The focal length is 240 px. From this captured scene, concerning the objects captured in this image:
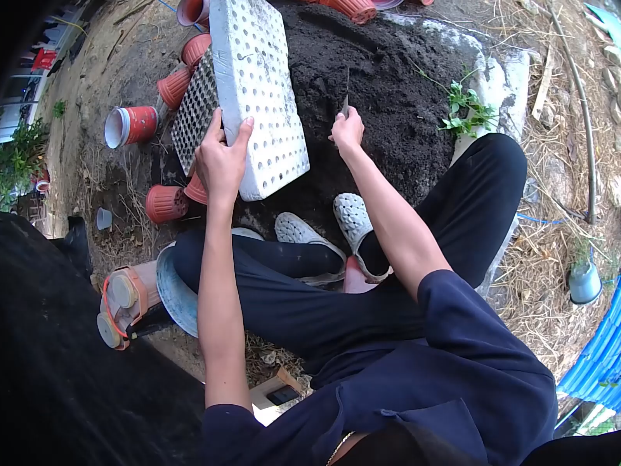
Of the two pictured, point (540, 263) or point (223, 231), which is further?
point (540, 263)

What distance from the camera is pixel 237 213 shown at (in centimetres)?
90.2

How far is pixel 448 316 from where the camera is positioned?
0.234 meters

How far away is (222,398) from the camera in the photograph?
0.845 feet

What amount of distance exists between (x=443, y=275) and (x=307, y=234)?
0.523 metres

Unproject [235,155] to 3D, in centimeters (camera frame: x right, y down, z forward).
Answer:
(-11.3, -11.4, 32.9)

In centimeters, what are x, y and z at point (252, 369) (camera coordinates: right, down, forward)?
(-28.8, 62.9, 96.2)

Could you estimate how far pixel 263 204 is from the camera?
0.856 m

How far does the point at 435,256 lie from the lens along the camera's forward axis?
1.080 ft

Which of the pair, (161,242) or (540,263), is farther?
(161,242)

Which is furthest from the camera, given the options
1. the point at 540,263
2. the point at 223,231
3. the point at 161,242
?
the point at 161,242

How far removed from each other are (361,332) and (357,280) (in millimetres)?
238

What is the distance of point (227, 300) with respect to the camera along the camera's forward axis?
344 millimetres

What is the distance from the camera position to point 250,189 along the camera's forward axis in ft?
1.293

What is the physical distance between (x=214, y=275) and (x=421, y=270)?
0.307 meters

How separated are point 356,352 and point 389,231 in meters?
0.237

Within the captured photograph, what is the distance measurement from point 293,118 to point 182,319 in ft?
2.209

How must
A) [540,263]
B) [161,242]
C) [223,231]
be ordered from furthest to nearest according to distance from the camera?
[161,242]
[540,263]
[223,231]

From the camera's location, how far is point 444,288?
257 mm

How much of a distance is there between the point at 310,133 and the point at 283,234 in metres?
0.352

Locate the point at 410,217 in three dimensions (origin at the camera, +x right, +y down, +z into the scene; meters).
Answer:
(0.165, -0.027, 0.373)

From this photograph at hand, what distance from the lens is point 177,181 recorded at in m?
0.940

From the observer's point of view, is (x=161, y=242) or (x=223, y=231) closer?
(x=223, y=231)
